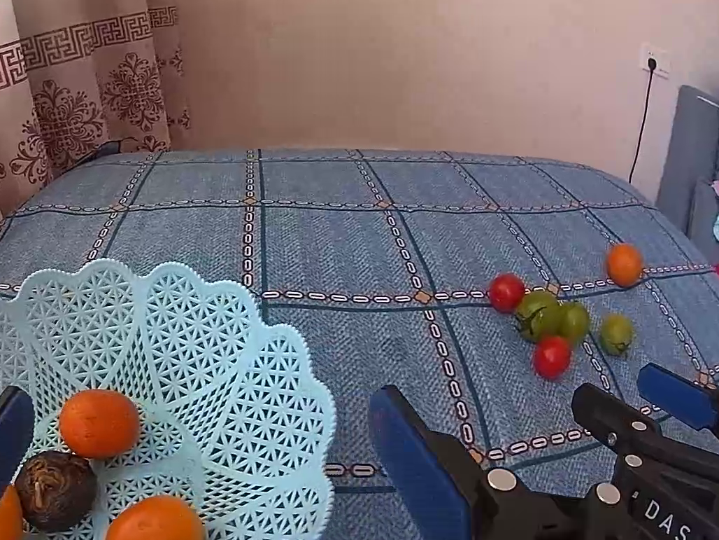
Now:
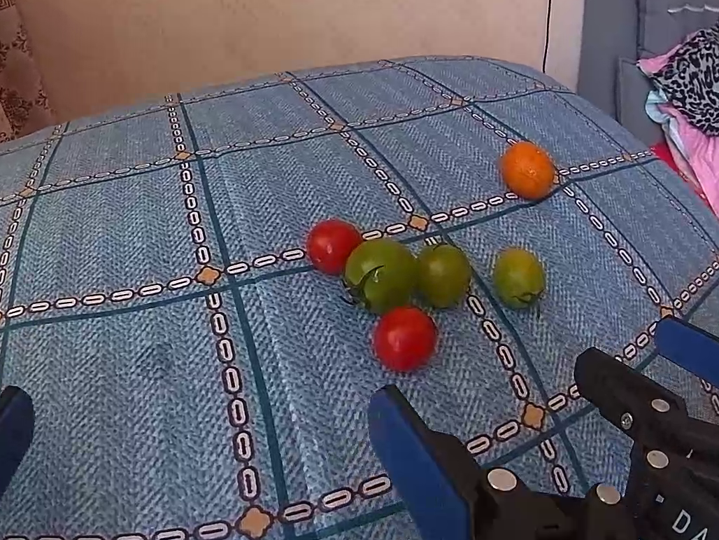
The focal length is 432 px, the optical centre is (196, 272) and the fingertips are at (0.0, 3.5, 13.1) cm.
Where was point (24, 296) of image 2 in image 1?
[277, 284]
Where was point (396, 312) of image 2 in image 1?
[552, 338]
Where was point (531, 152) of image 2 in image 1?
[630, 252]
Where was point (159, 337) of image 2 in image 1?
[394, 333]
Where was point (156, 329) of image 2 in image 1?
[391, 327]
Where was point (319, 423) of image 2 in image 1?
[504, 402]
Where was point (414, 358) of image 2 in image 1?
[557, 371]
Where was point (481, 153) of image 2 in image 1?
[592, 247]
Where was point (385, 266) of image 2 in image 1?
[546, 308]
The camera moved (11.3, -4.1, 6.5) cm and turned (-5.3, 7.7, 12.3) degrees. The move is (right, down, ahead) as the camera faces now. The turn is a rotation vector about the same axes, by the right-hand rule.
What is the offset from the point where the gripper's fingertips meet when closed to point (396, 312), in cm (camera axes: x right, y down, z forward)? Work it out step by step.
Same point in image 1: (552, 338)
Lens distortion: too large to triangulate
Estimated depth ~ 16.5 cm
Right of the camera ~ 8.3 cm
Down from the camera ~ 1.6 cm
Offset = (right, down, depth) - fingertips = (8.3, 1.6, 16.5) - (0.0, 3.5, 13.1) = (8.3, -1.9, 3.4) cm
Between the fingers? no
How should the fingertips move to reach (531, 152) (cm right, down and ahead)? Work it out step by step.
Same point in image 1: (630, 252)
Lens distortion: too large to triangulate
Estimated depth ~ 20.4 cm
Right of the camera ~ 21.2 cm
Down from the camera ~ -7.6 cm
Offset = (right, down, depth) - fingertips = (21.2, -7.6, 20.4) - (0.0, 3.5, 13.1) = (21.2, -11.1, 7.3) cm
Between the fingers? no
